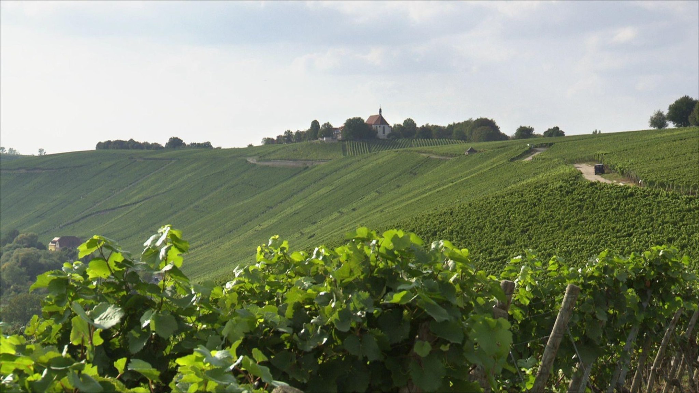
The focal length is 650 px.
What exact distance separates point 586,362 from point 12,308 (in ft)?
208

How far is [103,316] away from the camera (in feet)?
7.48

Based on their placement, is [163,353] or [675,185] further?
[675,185]

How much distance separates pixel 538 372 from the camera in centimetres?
331

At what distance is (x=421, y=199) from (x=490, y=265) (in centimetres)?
2388

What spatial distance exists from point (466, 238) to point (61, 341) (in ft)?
132

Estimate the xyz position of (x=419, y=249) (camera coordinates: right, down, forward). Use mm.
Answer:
(275, 208, 2576)

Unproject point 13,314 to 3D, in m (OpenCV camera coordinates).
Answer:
(-29.69, 10.42, 57.72)

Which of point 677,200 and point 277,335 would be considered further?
point 677,200

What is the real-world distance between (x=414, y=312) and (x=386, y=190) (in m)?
69.1

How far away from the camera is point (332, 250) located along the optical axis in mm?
3324

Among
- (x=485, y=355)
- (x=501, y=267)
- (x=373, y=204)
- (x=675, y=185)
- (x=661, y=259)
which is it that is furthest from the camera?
(x=373, y=204)

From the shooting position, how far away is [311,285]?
2.73 m

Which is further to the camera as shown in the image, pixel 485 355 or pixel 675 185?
pixel 675 185

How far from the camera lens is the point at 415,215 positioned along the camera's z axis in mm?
51438

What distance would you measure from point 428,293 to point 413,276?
18 centimetres

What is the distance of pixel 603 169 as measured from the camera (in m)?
50.0

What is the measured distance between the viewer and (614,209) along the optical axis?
39938mm

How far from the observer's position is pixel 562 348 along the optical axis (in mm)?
4652

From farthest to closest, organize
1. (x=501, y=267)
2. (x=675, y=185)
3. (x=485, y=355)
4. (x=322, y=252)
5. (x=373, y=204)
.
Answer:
(x=373, y=204)
(x=675, y=185)
(x=501, y=267)
(x=322, y=252)
(x=485, y=355)

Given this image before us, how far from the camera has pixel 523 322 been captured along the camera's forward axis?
15.6 feet

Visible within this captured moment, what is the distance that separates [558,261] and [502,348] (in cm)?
328

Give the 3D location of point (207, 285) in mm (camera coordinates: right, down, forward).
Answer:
(-597, 373, 2748)
